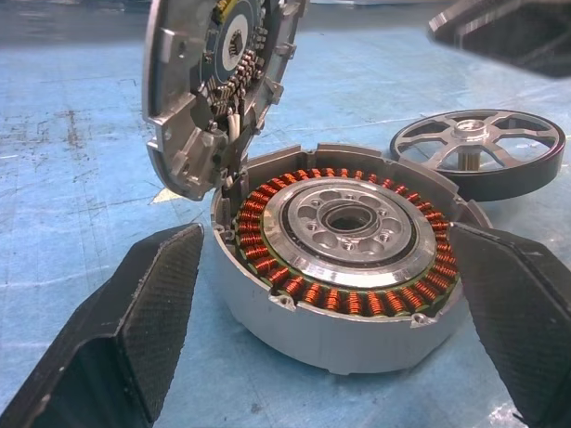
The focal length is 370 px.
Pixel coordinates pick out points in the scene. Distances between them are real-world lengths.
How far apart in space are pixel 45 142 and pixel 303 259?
0.186 meters

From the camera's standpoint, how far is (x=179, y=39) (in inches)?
2.88

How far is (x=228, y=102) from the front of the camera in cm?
11.5

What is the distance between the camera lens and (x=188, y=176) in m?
0.097

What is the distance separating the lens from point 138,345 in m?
0.064

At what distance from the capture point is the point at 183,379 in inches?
4.28

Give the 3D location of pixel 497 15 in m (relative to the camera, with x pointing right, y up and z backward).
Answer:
(0.058, 0.055, -0.098)

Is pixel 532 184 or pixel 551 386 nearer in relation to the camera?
pixel 551 386

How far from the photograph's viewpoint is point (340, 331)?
3.85 inches

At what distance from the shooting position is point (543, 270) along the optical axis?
2.64 inches

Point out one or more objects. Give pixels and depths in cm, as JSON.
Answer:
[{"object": "spoked rotor", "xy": [478, 151], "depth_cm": 19.1}, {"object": "motor housing", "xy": [338, 260], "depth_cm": 11.8}, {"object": "upright lid", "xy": [218, 77], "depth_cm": 10.3}]

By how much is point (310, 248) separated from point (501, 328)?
6.0 centimetres

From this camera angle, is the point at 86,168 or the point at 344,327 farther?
the point at 86,168

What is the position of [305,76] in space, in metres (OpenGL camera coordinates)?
(0.019, 0.131, -0.347)

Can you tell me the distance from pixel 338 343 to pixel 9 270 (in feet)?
0.412

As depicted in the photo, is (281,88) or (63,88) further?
(63,88)

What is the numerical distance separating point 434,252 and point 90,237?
136mm

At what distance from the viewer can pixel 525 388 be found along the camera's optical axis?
0.226 feet
